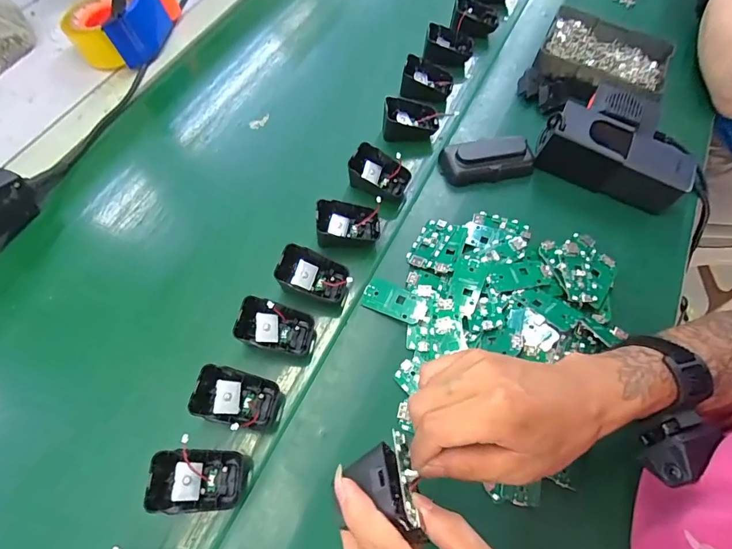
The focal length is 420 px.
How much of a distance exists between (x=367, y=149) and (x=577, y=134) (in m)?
0.23

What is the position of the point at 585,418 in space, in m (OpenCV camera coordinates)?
(0.131, 0.086, 0.252)

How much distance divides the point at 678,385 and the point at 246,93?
57.2 centimetres

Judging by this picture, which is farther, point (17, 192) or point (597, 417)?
point (17, 192)

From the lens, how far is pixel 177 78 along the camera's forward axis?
670 mm

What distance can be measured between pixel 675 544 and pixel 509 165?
1.226 feet

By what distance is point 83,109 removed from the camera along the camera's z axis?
1.743 feet

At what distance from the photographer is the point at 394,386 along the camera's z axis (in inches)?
15.09

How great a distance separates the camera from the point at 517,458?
24.7cm

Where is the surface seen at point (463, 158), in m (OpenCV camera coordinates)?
(0.111, -0.131, 0.480)

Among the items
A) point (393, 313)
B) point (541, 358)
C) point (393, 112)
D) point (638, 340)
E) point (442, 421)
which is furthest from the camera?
point (393, 112)

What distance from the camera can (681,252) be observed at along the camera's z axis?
47.5 cm

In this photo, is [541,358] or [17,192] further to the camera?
[17,192]

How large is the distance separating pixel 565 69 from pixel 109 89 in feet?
1.97

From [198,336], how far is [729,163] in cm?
88.1

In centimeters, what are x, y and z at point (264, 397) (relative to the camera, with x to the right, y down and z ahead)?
(-9.2, 11.1, 37.6)

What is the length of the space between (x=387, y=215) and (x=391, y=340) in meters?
0.16

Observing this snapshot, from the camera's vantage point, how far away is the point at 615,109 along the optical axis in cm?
49.1

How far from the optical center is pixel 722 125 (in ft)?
2.04

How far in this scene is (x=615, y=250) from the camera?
1.589ft

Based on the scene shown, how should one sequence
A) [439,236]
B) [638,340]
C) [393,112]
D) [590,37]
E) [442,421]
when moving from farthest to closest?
[590,37], [393,112], [439,236], [638,340], [442,421]

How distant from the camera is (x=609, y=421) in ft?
0.86
